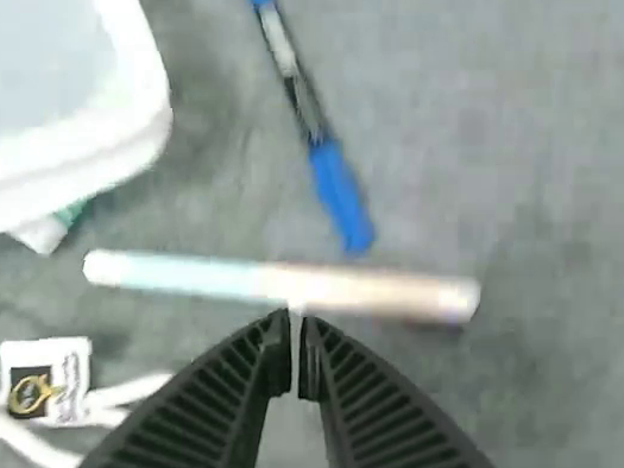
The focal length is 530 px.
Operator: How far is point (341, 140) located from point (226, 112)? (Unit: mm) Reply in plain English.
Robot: roughly 49 mm
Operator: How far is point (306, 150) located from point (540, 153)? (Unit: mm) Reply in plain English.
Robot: roughly 94 mm
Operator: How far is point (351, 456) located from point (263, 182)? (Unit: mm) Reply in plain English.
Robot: roughly 140 mm
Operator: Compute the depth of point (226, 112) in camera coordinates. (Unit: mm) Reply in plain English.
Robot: Looks like 224 mm.
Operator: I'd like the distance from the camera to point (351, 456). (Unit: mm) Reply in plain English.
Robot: It's about 88 mm away.
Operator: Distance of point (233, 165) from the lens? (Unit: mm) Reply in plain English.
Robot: Maybe 216 mm.
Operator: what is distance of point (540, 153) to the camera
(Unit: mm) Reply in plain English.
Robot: I'd say 213 mm.
